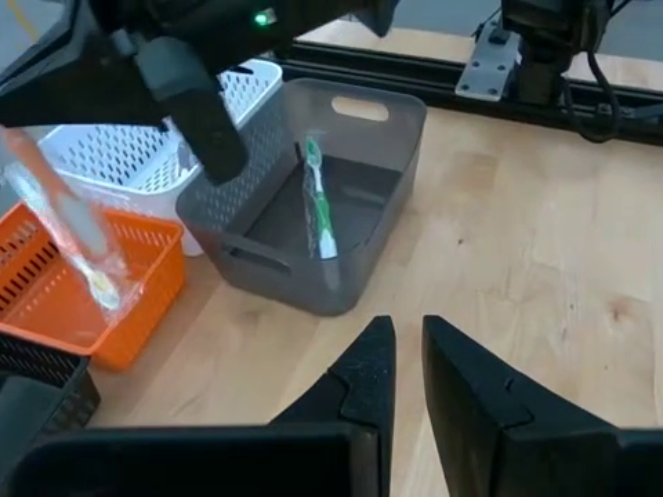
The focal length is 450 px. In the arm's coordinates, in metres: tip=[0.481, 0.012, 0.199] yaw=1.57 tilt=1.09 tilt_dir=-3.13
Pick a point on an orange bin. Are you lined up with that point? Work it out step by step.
Orange bin: at (49, 282)
Spot straight below the gripper: below the picture
Offset right in the picture ≈ -0.279 m
Offset up in the picture ≈ 0.175 m
Picture right, in the arm's axes = (cos(yaw), sin(yaw)) = (cos(1.57), sin(1.57)) = (0.001, 1.000)
Picture up, in the arm's axes = (-sin(yaw), cos(yaw)) = (-1.000, 0.001)
Move = offset right × picture right + offset up × picture up = -0.279 × (0.001, 1.000) + 0.175 × (-1.000, 0.001) = (-0.175, -0.279) m
New position = tip + move = (0.481, 0.012) + (-0.175, -0.279) = (0.306, -0.267) m
Length of the move = √((-0.175)² + (-0.279)²) = 0.329 m
Lined up (within 0.02 m)? 0.329 ≥ 0.02, so no
